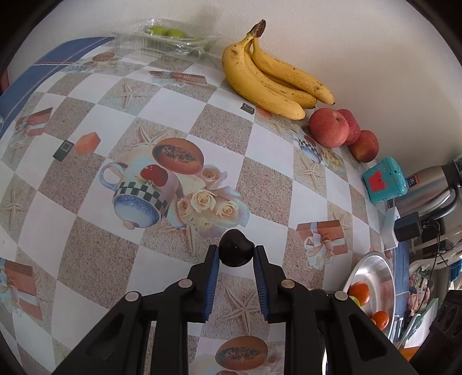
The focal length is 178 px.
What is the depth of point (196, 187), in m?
0.160
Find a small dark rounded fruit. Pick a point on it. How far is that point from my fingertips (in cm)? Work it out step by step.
Where the fingertips would meet: at (233, 249), depth ≈ 13.1 cm
Small dark rounded fruit: at (235, 254), depth ≈ 11.9 cm
Ahead = object depth − fingertip depth = 11.9 − 13.1 = -1.2 cm
Right of the fingertips ≈ 0.1 cm
Down from the fingertips ≈ 0.1 cm
Total distance = √(ahead² + right² + down²) = √((-1.2)² + 0.1² + 0.1²) = 1.2 cm
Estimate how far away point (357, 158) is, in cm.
33.0
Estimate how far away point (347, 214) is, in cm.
23.9
